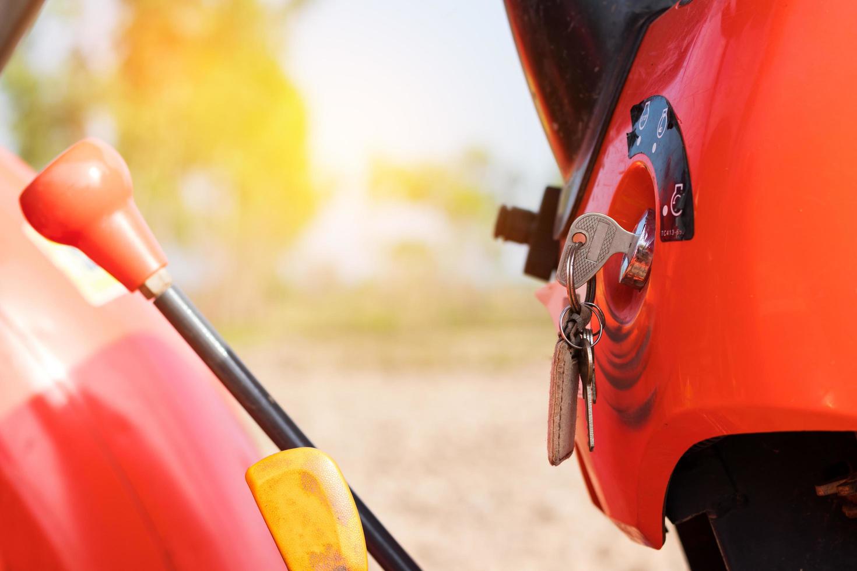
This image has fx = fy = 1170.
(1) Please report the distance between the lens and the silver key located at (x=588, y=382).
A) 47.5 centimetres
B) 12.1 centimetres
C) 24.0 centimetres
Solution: A
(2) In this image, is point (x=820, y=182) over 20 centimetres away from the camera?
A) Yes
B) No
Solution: A
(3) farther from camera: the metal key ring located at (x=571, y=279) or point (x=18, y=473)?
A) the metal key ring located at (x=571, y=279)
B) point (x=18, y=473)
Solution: B
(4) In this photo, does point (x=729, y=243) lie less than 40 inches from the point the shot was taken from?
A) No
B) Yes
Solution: B
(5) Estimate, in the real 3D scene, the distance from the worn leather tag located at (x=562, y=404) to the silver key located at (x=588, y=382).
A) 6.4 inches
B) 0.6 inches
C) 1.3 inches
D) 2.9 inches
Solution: B
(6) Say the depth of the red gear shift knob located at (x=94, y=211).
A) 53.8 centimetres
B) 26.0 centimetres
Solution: A
